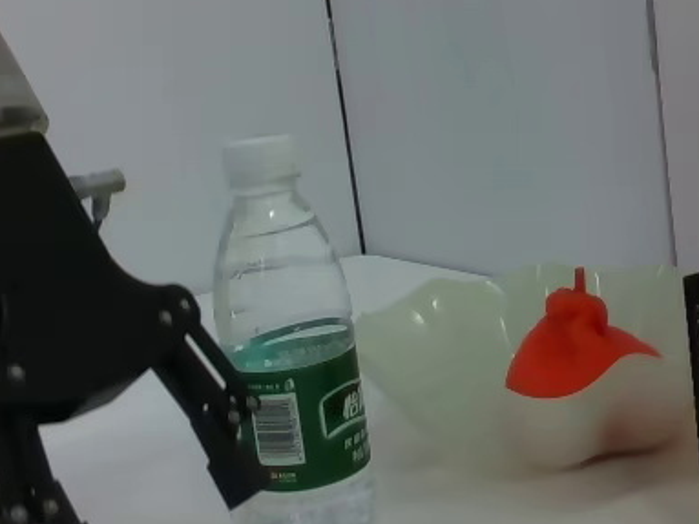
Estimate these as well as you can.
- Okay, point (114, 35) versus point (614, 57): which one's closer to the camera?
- Point (614, 57)
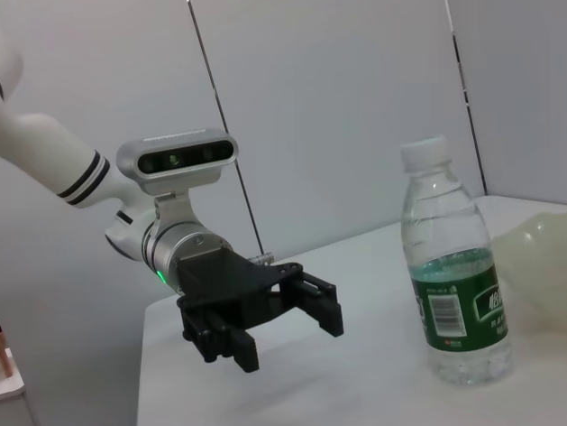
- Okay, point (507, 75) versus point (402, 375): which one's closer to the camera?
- Point (402, 375)
